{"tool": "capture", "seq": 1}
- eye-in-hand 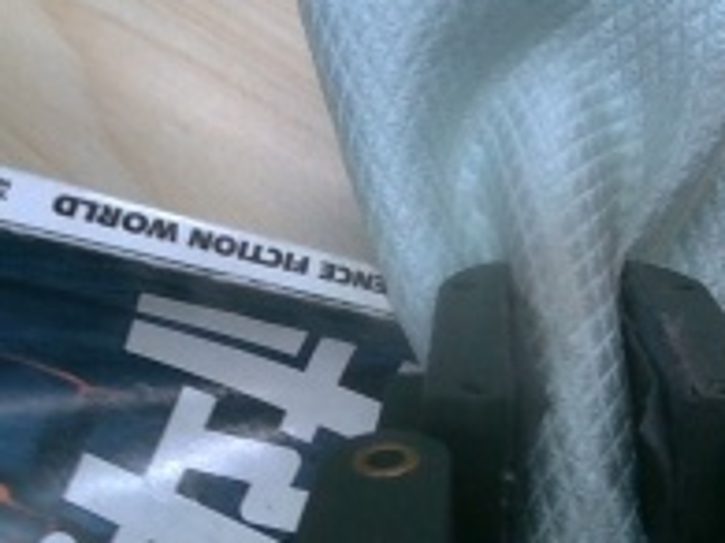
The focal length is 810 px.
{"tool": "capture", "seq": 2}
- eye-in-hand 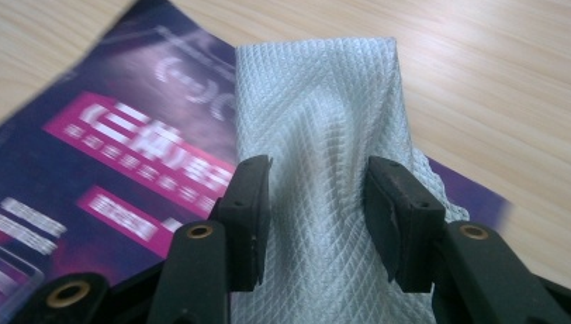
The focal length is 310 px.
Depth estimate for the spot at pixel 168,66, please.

Its depth is about 14.8 cm.

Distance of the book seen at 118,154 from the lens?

I'd estimate 12.7 cm.

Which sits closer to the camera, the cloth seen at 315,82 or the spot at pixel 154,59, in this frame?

The cloth seen at 315,82, it seems.

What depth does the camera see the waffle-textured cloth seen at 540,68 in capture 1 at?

It's 9.4 cm away.

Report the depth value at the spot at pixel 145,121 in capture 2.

The spot at pixel 145,121 in capture 2 sits about 13.5 cm away.

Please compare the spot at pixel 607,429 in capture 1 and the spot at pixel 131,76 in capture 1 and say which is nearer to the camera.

The spot at pixel 607,429 in capture 1, by the look of it.

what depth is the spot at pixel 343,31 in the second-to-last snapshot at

It's roughly 9.6 cm from the lens.

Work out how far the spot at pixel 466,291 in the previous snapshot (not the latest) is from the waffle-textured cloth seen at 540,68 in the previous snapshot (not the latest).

Roughly 2.8 cm.

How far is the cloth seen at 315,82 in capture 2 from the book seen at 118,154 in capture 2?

~8.6 cm

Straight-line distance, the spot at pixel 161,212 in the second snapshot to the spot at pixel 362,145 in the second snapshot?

It's about 7.7 cm.

